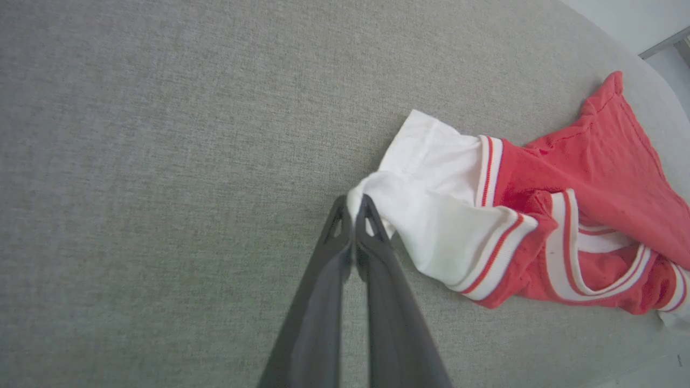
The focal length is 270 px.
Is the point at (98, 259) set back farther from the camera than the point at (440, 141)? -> No.
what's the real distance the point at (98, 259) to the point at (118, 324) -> 30 mm.
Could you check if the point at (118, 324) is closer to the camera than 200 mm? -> Yes.
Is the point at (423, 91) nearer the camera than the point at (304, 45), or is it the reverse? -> The point at (304, 45).
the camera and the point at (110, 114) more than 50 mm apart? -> Yes.
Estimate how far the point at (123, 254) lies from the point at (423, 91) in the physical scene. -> 202 mm.
